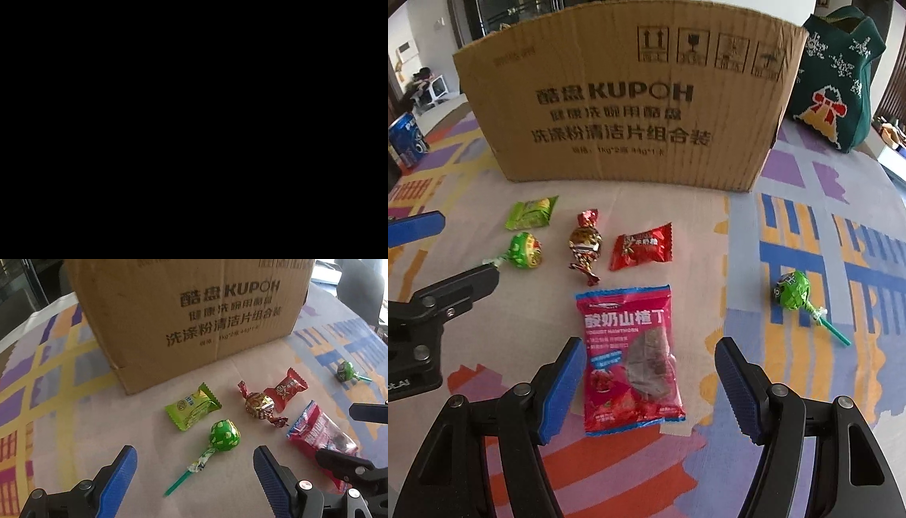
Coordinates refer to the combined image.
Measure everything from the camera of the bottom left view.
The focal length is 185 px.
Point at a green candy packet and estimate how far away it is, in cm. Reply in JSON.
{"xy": [192, 409], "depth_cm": 15.9}
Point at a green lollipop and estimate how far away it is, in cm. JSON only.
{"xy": [222, 437], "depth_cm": 13.5}
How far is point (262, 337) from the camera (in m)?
0.200
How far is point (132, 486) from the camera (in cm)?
13.5
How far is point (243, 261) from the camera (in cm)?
10.9
